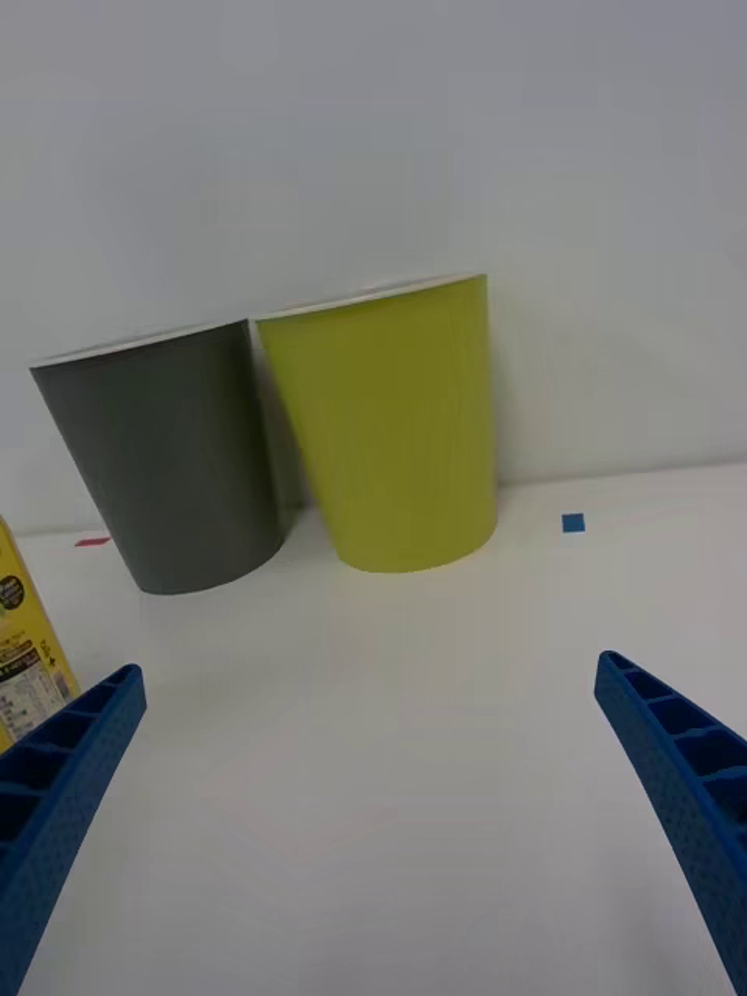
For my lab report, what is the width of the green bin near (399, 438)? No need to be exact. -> 169 mm
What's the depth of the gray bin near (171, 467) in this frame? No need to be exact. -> 521 mm
